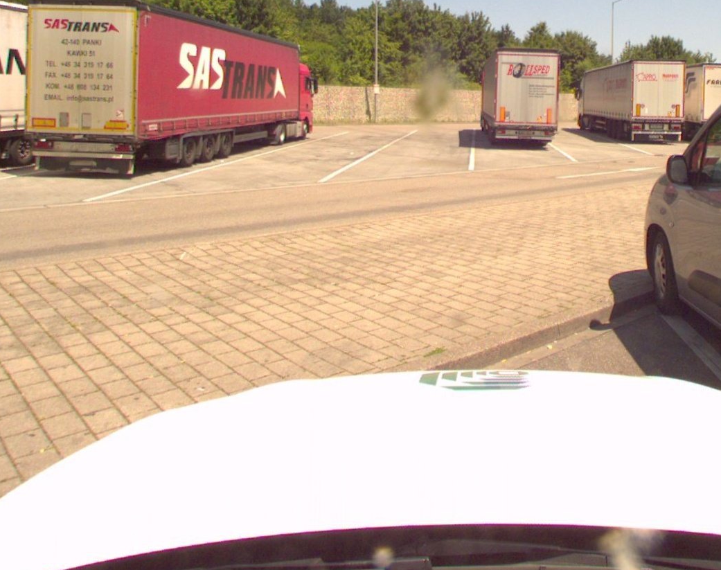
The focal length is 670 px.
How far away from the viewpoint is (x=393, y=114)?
48842mm

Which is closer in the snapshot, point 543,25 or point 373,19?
point 373,19

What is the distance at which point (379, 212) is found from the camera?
33.9 feet

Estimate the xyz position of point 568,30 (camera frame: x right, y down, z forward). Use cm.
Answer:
(2240, -2627, 6633)

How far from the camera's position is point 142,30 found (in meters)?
15.3

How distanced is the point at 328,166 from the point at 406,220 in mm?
11069

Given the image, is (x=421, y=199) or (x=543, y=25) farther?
(x=543, y=25)

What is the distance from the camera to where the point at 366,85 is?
4933 centimetres

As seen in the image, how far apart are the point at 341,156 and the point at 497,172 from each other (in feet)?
21.8

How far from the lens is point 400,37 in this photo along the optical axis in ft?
176

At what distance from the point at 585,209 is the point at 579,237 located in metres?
2.11

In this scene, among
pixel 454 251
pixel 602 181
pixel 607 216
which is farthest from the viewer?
pixel 602 181

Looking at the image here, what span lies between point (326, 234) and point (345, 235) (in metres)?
0.24

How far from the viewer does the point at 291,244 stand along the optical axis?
24.6ft

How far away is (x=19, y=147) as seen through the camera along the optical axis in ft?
60.7

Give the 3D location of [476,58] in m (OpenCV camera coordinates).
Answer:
(10.14, -19.22, 55.94)

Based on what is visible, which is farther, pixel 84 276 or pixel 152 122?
pixel 152 122

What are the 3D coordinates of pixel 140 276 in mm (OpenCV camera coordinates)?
(-1841, -114, 6330)

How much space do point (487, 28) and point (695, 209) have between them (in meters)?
59.5

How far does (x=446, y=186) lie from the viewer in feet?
46.2

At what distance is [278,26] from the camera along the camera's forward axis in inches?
1793

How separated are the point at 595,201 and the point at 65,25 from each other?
1230cm

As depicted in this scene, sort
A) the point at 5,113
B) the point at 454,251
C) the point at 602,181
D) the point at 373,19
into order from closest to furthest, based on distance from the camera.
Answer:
1. the point at 454,251
2. the point at 602,181
3. the point at 5,113
4. the point at 373,19
